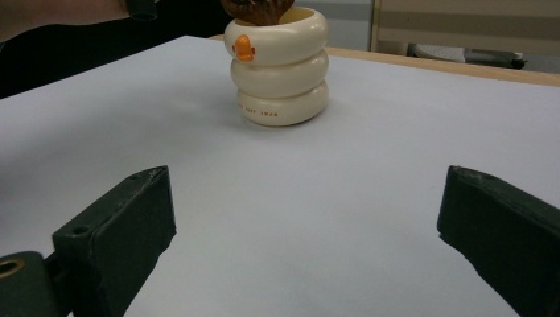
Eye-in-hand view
The depth at the spot at pixel (543, 64) is one hundred fifty-nine centimetres.
Seen from the camera, the spot at pixel (394, 186) lies at a depth of twenty-two centimetres.
The depth of the spot at pixel (514, 46) is one hundred thirteen centimetres.
For the spot at pixel (320, 94) versus the spot at pixel (213, 233), the deeper object is the spot at pixel (320, 94).
Checking the spot at pixel (348, 285) against the spot at pixel (281, 225), the one with less depth is the spot at pixel (348, 285).
The 3D distance between the spot at pixel (514, 46) and the spot at pixel (320, 94) comes to one hundred twenty-eight centimetres.
